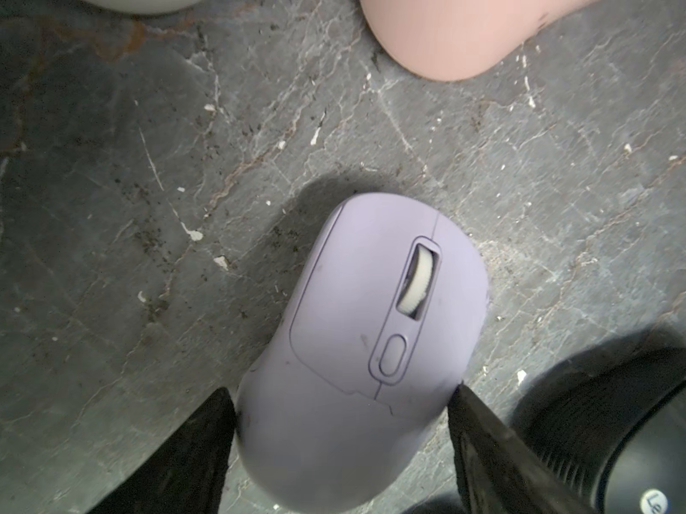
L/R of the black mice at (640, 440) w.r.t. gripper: Right.
